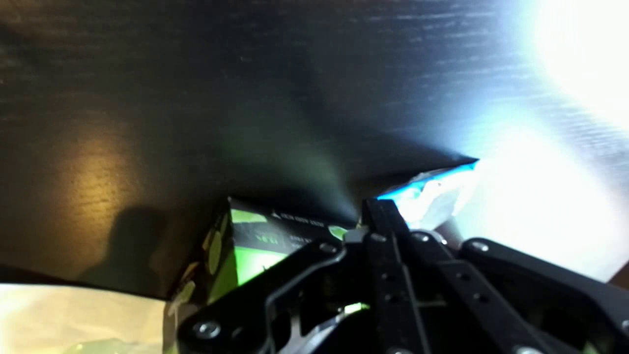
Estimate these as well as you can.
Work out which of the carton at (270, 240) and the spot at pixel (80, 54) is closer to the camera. spot at pixel (80, 54)
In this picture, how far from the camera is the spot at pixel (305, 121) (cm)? 18.9
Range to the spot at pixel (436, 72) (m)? 0.192
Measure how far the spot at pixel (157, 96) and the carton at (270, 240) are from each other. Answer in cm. 9.1
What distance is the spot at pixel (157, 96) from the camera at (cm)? 15.8
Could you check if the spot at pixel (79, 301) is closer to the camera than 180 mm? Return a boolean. false
